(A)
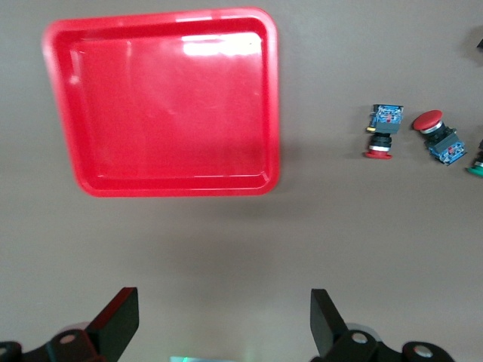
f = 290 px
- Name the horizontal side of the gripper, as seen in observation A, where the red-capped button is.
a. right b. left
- a.
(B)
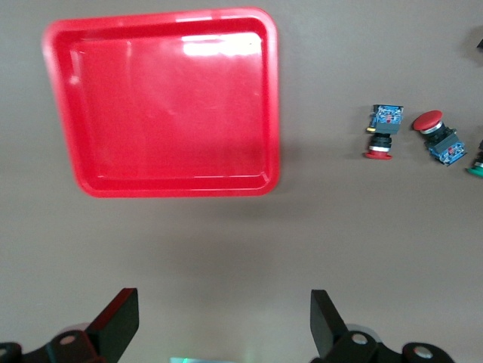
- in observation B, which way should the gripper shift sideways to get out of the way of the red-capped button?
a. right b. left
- b.
